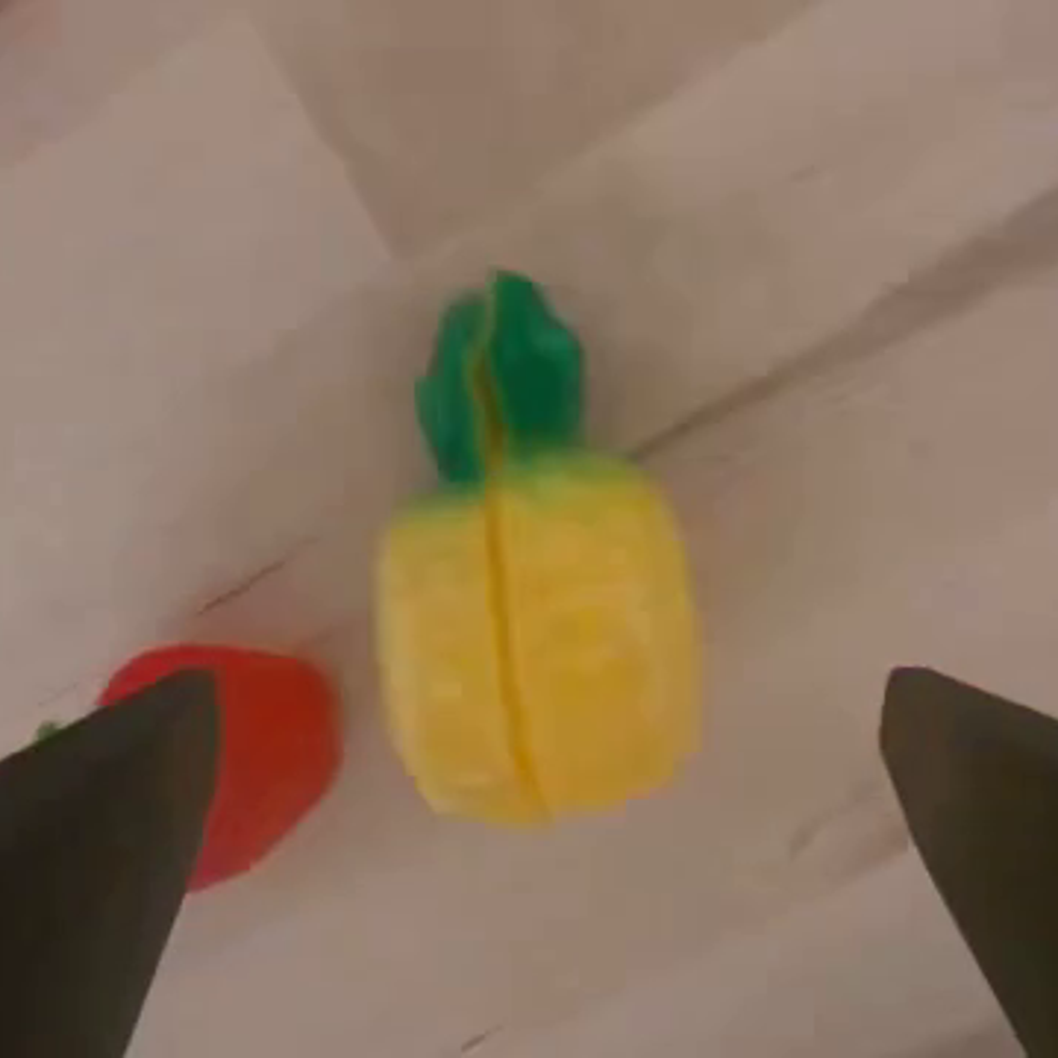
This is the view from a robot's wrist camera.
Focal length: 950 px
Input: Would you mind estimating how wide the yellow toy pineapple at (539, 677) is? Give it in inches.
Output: Roughly 1.7 inches.
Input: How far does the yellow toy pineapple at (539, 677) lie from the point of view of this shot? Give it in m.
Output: Roughly 0.126 meters.
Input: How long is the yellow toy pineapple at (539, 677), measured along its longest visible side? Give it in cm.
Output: Roughly 7.7 centimeters.
